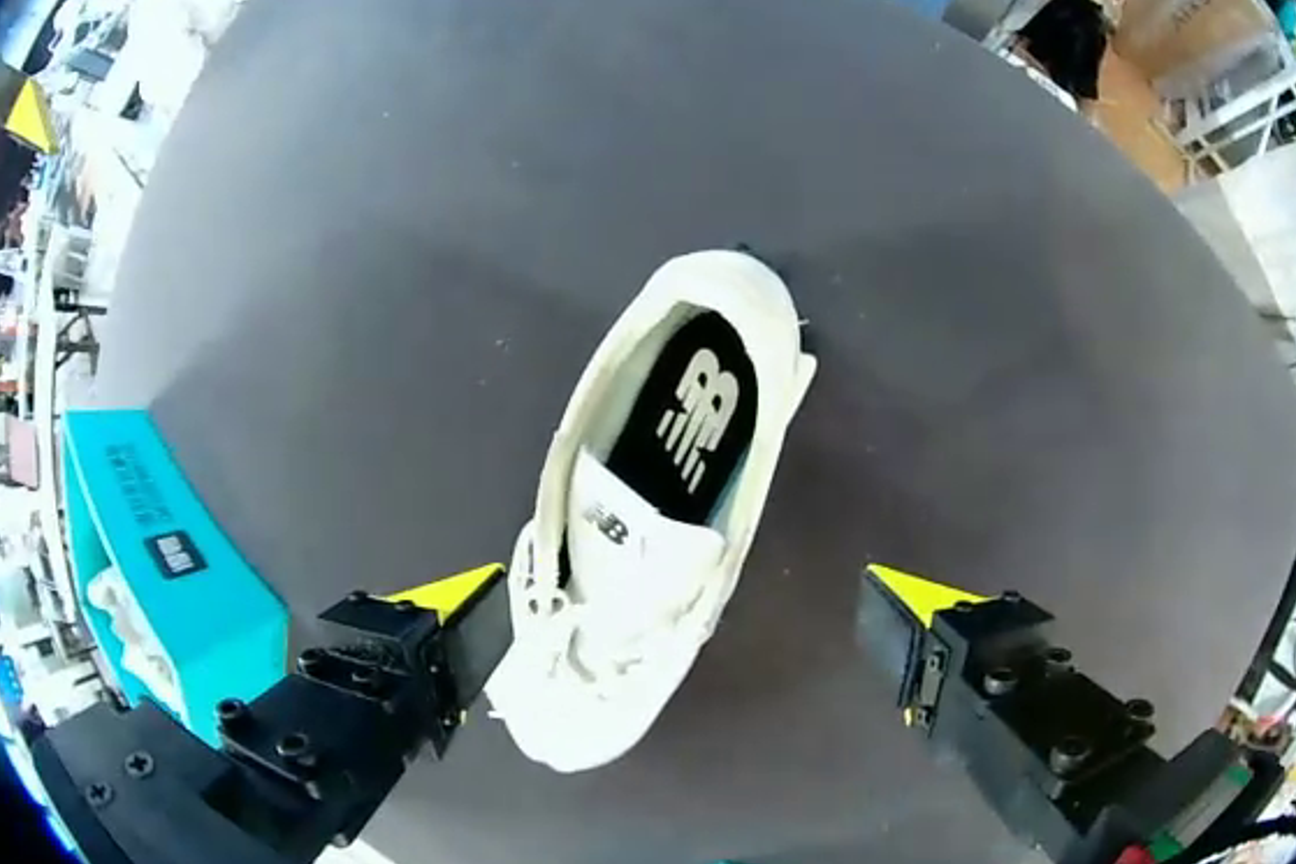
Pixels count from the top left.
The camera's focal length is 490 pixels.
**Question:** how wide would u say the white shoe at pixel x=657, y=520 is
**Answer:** Probably around 8.0 cm.

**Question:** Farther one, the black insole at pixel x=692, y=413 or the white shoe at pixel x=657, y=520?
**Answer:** It would be the black insole.

